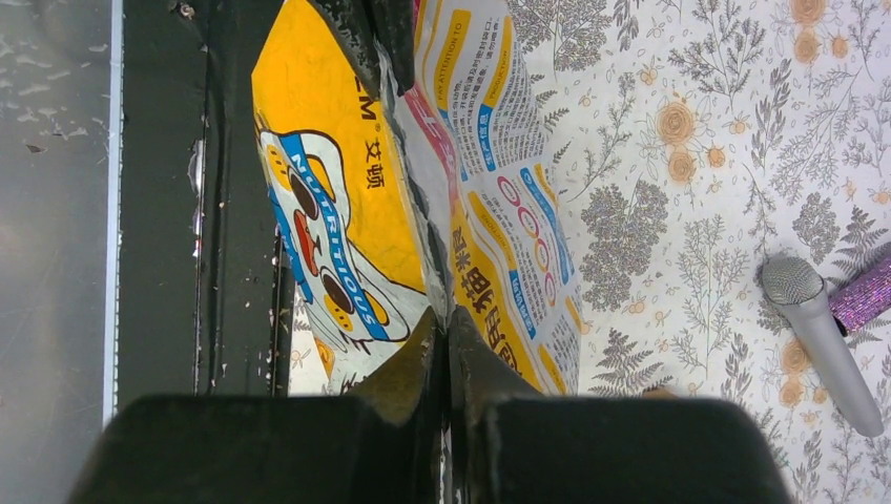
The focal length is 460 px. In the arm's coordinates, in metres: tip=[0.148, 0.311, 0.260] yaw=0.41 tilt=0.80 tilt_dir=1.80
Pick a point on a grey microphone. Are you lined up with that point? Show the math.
Grey microphone: at (790, 278)
Spot straight below the gripper: (398, 252)
Gap right in the image: about 0.368 m
Gap up in the image: about -0.028 m
Image right, in the arm's axes = (cos(yaw), sin(yaw)) = (cos(0.41), sin(0.41)) = (0.917, 0.399)
Image up, in the arm's axes = (-sin(yaw), cos(yaw)) = (-0.399, 0.917)
Move = gap right * image right + gap up * image up = 0.368 * (0.917, 0.399) + (-0.028) * (-0.399, 0.917) = (0.349, 0.121) m
New position = tip + move = (0.148, 0.311) + (0.349, 0.121) = (0.497, 0.432) m
Length of the move = sqrt(0.349^2 + 0.121^2) = 0.369 m
Lined up (within 0.02 m)? 0.369 >= 0.02, so no
